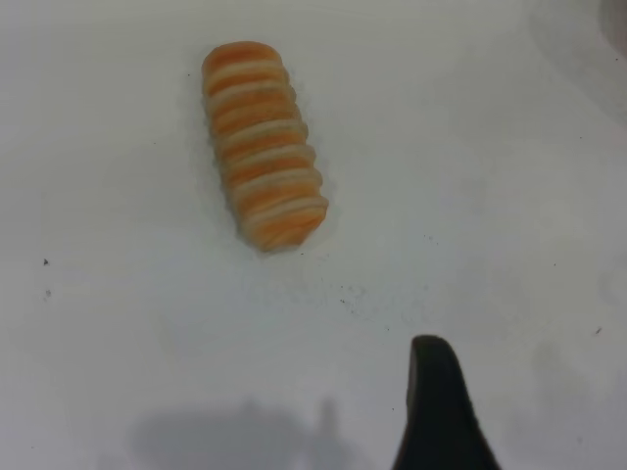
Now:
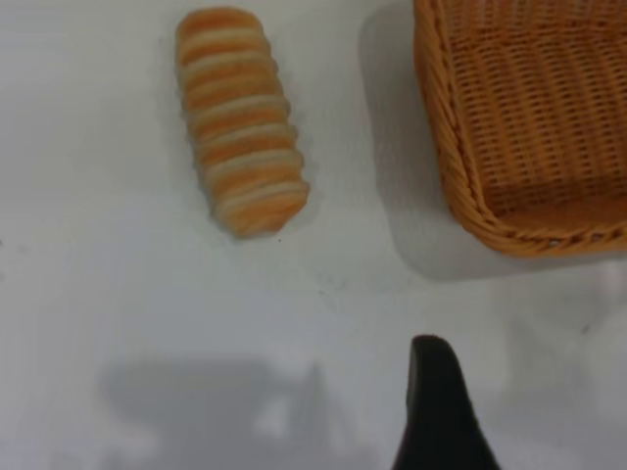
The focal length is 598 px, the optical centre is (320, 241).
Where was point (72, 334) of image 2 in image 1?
[114, 345]
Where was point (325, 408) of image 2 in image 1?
[350, 410]
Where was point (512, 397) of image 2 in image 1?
[530, 397]
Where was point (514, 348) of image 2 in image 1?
[531, 350]
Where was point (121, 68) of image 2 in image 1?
[154, 101]
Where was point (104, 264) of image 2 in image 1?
[141, 280]
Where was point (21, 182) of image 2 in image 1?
[65, 208]
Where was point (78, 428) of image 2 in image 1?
[121, 431]
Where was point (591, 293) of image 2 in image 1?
[604, 296]
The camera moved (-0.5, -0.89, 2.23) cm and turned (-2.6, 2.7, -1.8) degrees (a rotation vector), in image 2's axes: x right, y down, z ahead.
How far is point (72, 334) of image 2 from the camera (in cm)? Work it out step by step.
In image 1: (114, 345)
Lens distortion: small
Without the rotation = (114, 345) rotated by (2.6, -2.7, 1.8) degrees = (81, 312)
Disparity in y = 312 - 334 = -22 px
Pixels from centre = 312 - 241 = 71 px
Depth = (focal length × move down - pixels from centre × move ahead) / disparity = (598 × (-0.89) - 71 × 2.23) / (-22) = (-532.22 - 158.33) / (-22) = -690.55 / (-22) = 31.4 cm
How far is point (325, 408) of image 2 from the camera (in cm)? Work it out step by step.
In image 1: (350, 410)
Lens distortion: small
Without the rotation = (350, 410) rotated by (2.6, -2.7, 1.8) degrees = (317, 381)
Disparity in y = 381 - 408 = -27 px
Pixels from centre = 381 - 241 = 140 px
Depth = (focal length × move down - pixels from centre × move ahead) / disparity = (598 × (-0.89) - 140 × 2.23) / (-27) = (-532.22 - 312.2) / (-27) = -844.42 / (-27) = 31.3 cm
